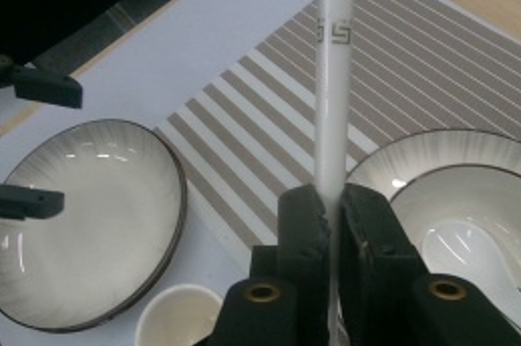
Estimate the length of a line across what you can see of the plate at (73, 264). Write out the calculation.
True span ≈ 17.8 cm
Edges: (0, 309), (163, 146)
Span in the image = sqrt((163 - 0)^2 + (309 - 146)^2) = 231 px
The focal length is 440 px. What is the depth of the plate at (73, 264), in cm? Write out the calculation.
Depth = focal length * true span / span in the image = 440 * 17.8 / 231 = 33.9 cm
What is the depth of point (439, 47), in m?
0.39
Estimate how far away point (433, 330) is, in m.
0.06
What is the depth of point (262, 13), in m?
0.46
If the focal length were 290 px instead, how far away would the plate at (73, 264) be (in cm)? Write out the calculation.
Depth = focal length * true span / span in the image = 290 * 17.8 / 231 = 22.3 cm
